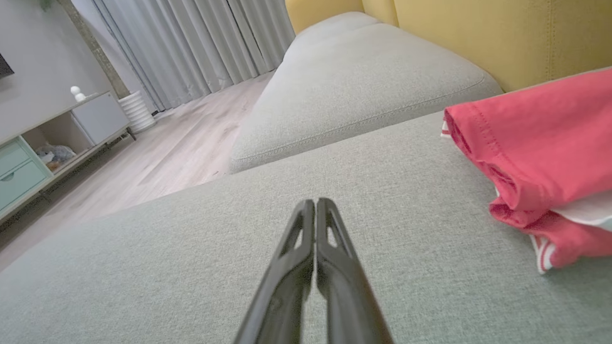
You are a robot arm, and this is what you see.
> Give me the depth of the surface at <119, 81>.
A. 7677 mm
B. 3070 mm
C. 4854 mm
B. 3070 mm
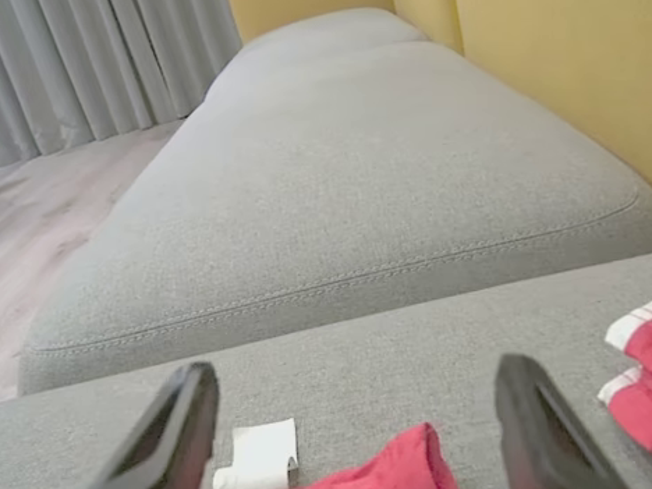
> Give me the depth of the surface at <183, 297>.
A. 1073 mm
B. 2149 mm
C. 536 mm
C. 536 mm
